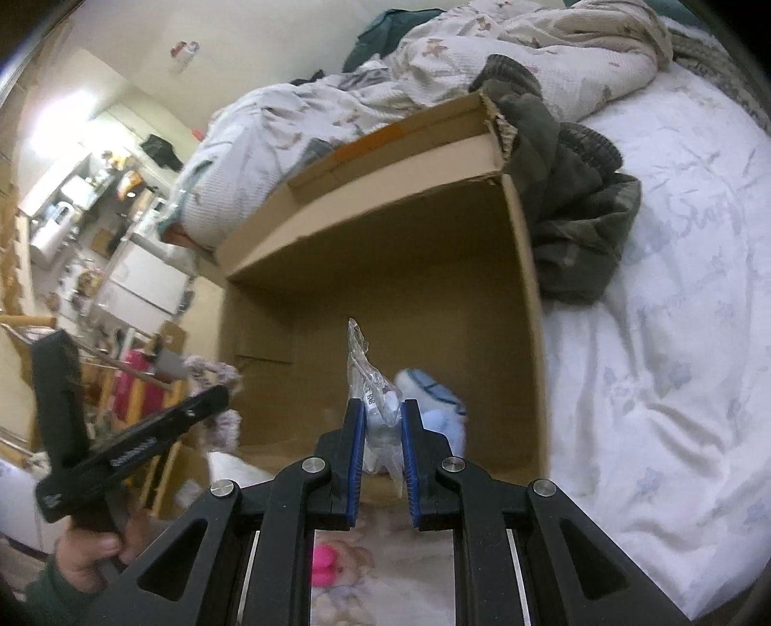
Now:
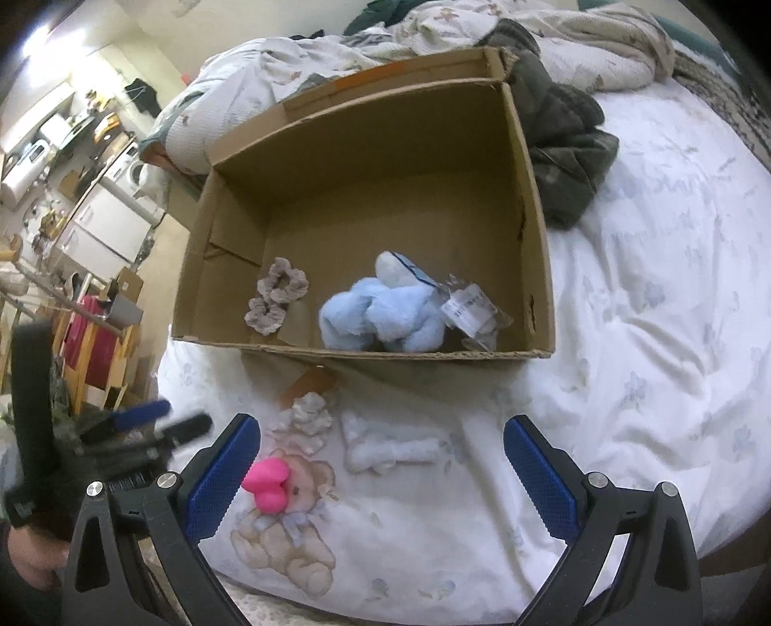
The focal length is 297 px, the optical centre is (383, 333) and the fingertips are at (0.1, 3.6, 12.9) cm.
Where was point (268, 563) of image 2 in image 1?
[319, 621]
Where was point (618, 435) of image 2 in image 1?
[627, 527]
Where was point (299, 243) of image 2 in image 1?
[326, 343]
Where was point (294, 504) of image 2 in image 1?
[339, 579]
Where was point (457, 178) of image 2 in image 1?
[471, 267]
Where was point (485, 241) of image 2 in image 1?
[503, 342]
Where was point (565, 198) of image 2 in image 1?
[586, 276]
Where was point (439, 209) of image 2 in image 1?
[456, 306]
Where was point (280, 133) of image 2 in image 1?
[286, 246]
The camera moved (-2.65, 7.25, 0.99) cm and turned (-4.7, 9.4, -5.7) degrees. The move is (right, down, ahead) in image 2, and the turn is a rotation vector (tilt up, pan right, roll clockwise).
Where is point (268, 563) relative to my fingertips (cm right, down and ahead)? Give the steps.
Same point in image 1: (319, 621)
Lens distortion: too large to triangulate
Depth by eye ≈ 19.0 cm
Right of the camera ≈ -10.2 cm
Down from the camera ≈ 20.4 cm
Offset = (right, down, depth) − fingertips = (-10.2, 20.4, 19.0) − (0.1, 3.6, 12.9) = (-10.3, 16.8, 6.1) cm
Would closing now pinch that exact spot? no
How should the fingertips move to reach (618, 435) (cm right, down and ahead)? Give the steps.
Same point in image 1: (627, 527)
Lens distortion: too large to triangulate
Depth by eye ≈ 15.0 cm
Right of the camera ≈ 16.5 cm
Down from the camera ≈ 7.1 cm
Offset = (right, down, depth) − fingertips = (16.5, 7.1, 15.0) − (0.1, 3.6, 12.9) = (16.4, 3.5, 2.1) cm
Would closing now pinch that exact spot? no
